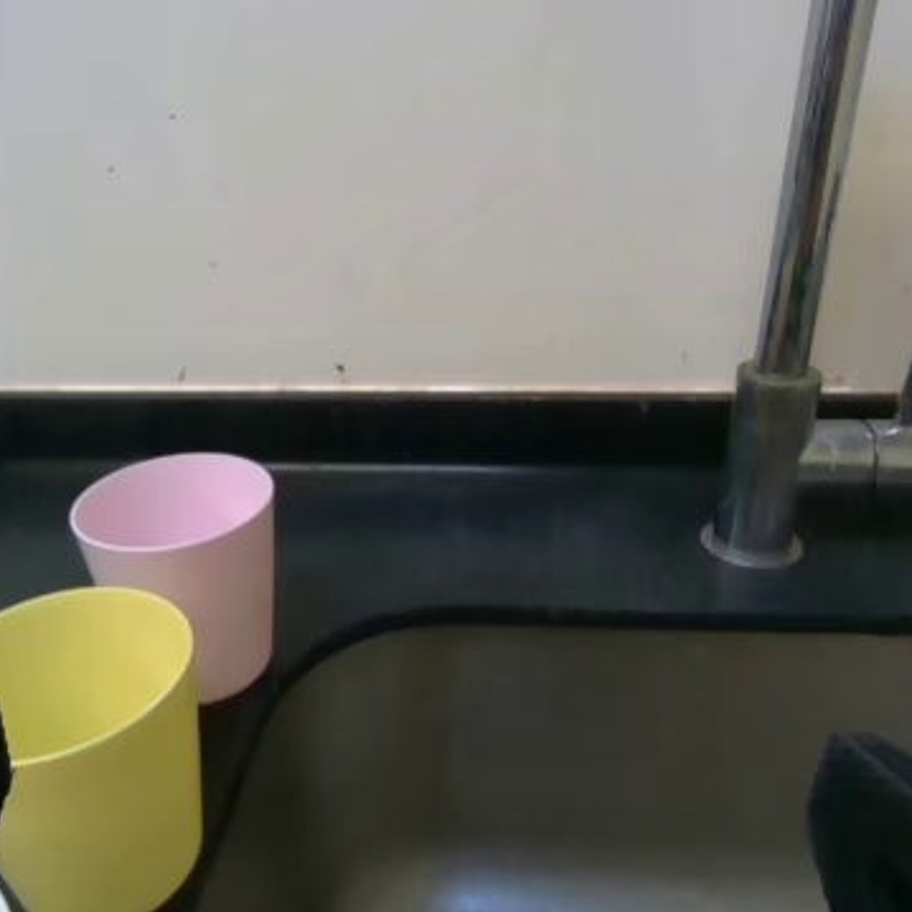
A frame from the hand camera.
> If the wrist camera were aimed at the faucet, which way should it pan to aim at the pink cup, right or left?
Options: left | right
left
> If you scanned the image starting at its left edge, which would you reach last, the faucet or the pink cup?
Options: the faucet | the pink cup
the faucet
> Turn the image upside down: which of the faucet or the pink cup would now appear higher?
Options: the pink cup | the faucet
the pink cup
